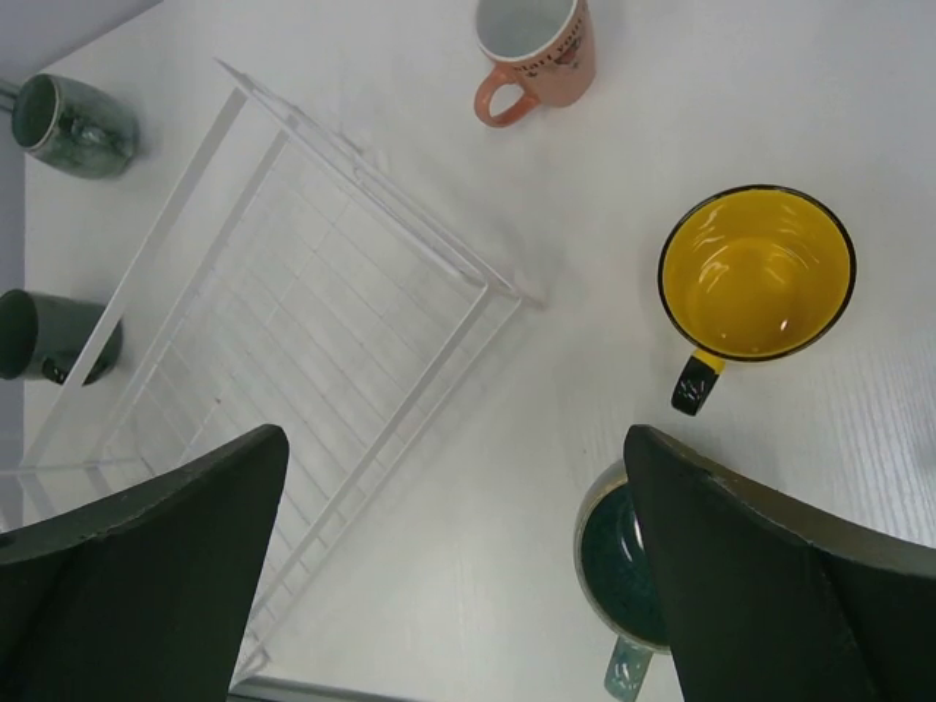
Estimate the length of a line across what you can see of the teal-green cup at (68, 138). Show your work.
True size ≈ 9.0 cm
Endpoints: (54, 167), (93, 88)
Size in pixels = sqrt((93 - 54)^2 + (167 - 88)^2) = 88 px
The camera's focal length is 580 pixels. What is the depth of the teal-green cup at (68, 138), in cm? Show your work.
Distance = focal length * true size / size in pixels = 580 * 9.0 / 88 = 59.3 cm
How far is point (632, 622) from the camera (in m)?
0.30
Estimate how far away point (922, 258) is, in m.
0.32
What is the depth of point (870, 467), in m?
0.32
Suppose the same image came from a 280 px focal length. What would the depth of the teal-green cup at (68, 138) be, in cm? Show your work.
Distance = focal length * true size / size in pixels = 280 * 9.0 / 88 = 28.6 cm
